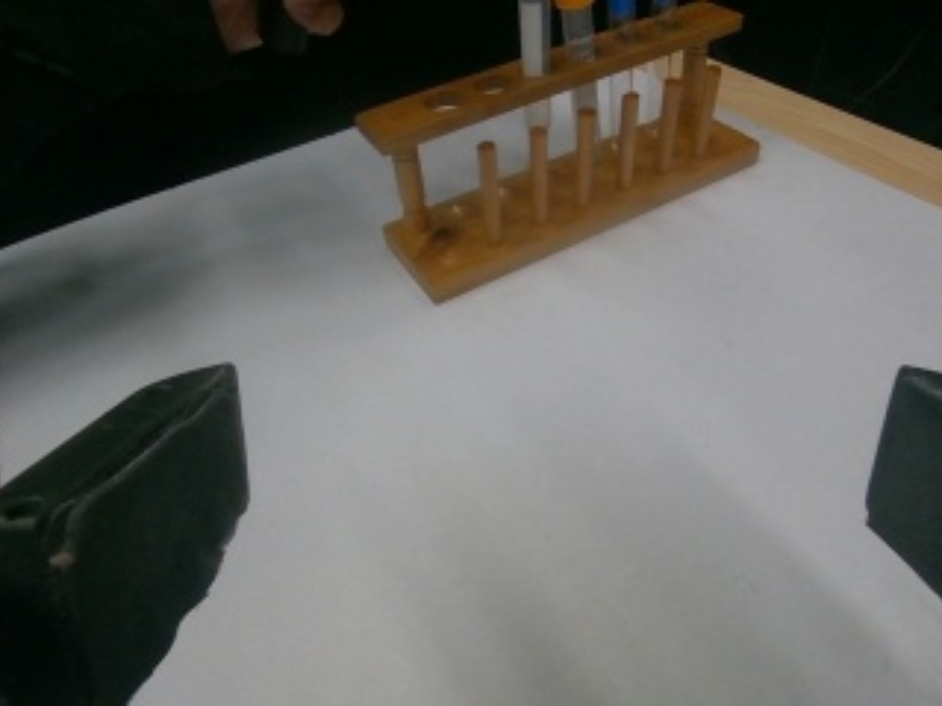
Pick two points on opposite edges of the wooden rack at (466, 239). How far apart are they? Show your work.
True span: about 19.7 cm
Edge pixels: (403, 205), (713, 102)
Apparent span = sqrt((713 - 403)^2 + (205 - 102)^2) = 327 px
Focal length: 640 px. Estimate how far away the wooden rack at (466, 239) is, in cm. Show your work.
Depth = focal length * true span / apparent span = 640 * 19.7 / 327 = 38.6 cm
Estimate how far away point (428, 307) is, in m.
0.35
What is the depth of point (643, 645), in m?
0.22
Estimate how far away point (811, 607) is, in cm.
22.2
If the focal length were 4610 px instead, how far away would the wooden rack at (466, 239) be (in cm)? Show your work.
Depth = focal length * true span / apparent span = 4610 * 19.7 / 327 = 277.7 cm
